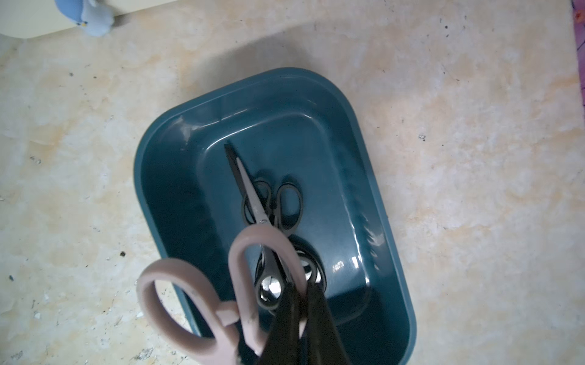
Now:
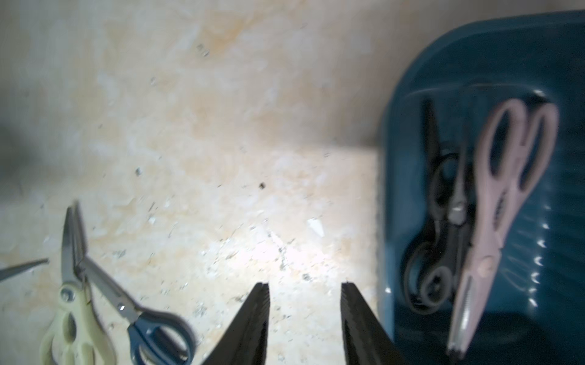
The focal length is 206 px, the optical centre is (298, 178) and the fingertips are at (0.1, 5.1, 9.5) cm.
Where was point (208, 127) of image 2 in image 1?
[60, 221]
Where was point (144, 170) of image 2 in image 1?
[17, 274]
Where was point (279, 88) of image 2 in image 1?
[109, 170]
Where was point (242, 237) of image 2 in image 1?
[121, 302]
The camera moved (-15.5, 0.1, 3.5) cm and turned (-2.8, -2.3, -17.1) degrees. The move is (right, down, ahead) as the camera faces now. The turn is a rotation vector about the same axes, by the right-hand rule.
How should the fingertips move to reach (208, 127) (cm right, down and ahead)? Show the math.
In image 1: (60, 221)
Lens distortion: small
Without the rotation = (60, 221) rotated by (2.8, 2.3, 17.1) degrees = (78, 142)
Shift in x = 78 - 208 = -130 px
Pixels from centre = 78 - 298 = -220 px
Depth = (focal length · move right - pixels from centre · move ahead) / shift = (206 · (-15.5) - (-220) · 3.5) / (-130) = (-3193 - (-770)) / (-130) = -2423 / (-130) = 18.6 cm
Right of the camera ≈ -8.2 cm
Down from the camera ≈ -4.3 cm
From the fingertips = (right, down, depth) - fingertips = (-8.2, -4.3, 18.6) - (0.1, 5.1, 9.5) = (-8.3, -9.4, 9.1) cm
Between the fingers? no
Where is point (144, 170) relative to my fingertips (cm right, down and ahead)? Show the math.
In image 1: (17, 274)
Lens distortion: small
Without the rotation = (17, 274) rotated by (2.8, 2.3, 17.1) degrees = (29, 178)
Shift in x = 29 - 144 = -115 px
Pixels from centre = 29 - 298 = -269 px
Depth = (focal length · move right - pixels from centre · move ahead) / shift = (206 · (-15.5) - (-269) · 3.5) / (-115) = (-3193 - (-941.5)) / (-115) = -2251.5 / (-115) = 19.6 cm
Right of the camera ≈ -14.8 cm
Down from the camera ≈ -0.7 cm
From the fingertips = (right, down, depth) - fingertips = (-14.8, -0.7, 19.6) - (0.1, 5.1, 9.5) = (-14.9, -5.8, 10.1) cm
Between the fingers? no
